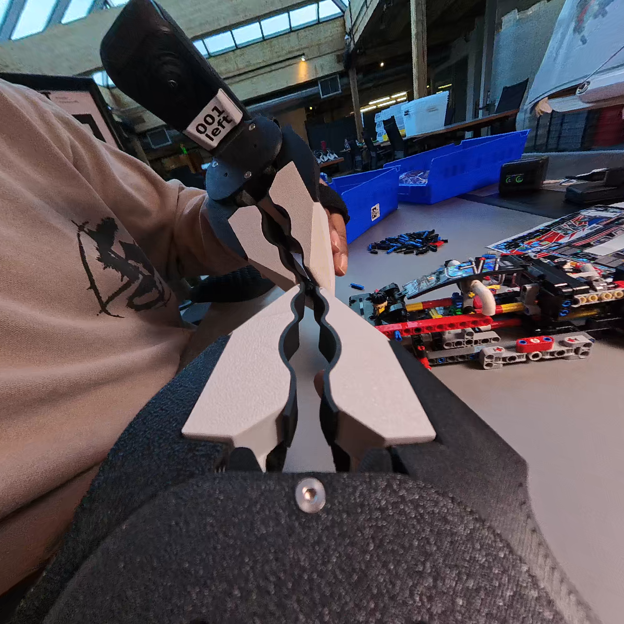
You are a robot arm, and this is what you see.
From where the picture was taken, the surface at (x=165, y=95) is about 15.5 centimetres away.
From where the picture was taken, the surface at (x=277, y=450) is about 19.1 centimetres away.
From where the picture was taken, the table seen at (x=559, y=429) is about 15.8 centimetres away.
